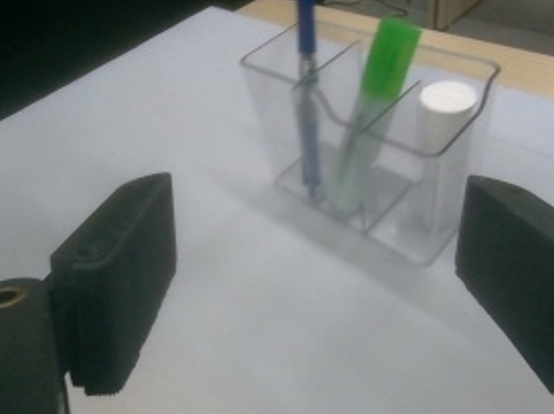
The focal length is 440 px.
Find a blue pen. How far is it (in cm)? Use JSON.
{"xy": [308, 116], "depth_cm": 24.0}
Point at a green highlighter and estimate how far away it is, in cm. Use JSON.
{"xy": [397, 35], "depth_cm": 22.8}
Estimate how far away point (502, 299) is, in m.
0.09
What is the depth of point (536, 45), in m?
1.58
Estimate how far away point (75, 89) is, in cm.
48.3
